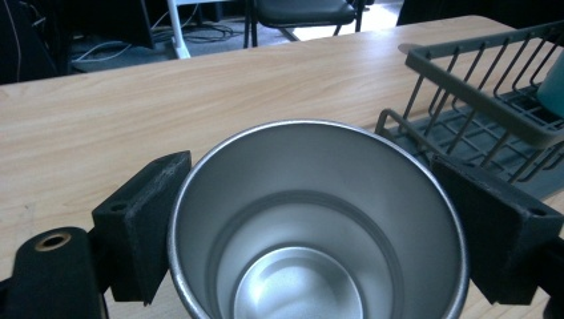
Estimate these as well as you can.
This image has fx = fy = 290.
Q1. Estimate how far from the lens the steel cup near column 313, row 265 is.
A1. The steel cup near column 313, row 265 sits 119 mm from the camera.

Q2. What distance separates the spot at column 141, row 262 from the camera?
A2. The depth of the spot at column 141, row 262 is 67 mm.

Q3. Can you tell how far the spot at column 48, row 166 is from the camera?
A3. The spot at column 48, row 166 sits 233 mm from the camera.

